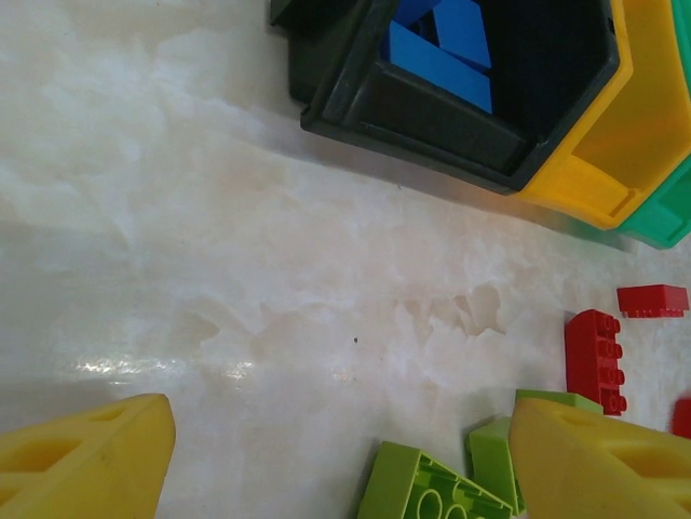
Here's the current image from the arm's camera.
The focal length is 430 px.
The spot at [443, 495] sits 159 millimeters from the camera.
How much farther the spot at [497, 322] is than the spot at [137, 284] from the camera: 109 millimeters.
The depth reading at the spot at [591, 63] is 172 millimeters.
